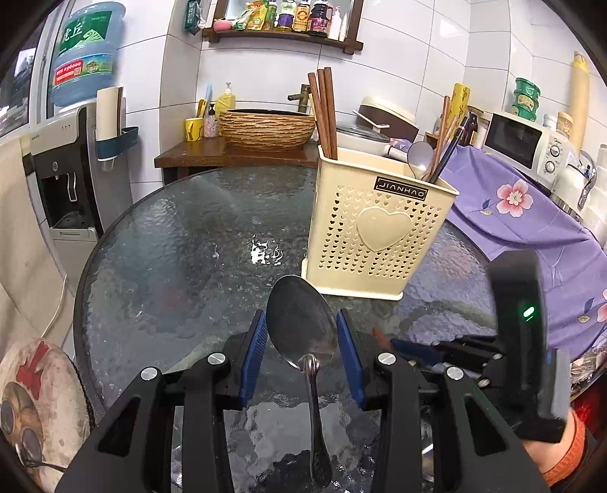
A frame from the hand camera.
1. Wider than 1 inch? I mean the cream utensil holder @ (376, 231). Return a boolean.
True
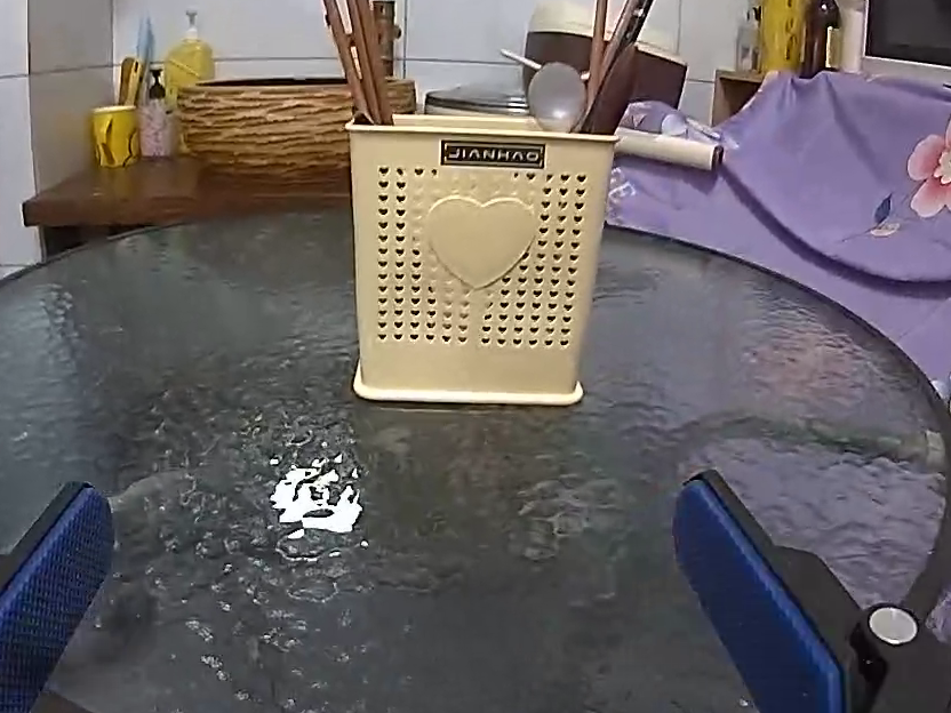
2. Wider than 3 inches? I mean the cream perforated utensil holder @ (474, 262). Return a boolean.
True
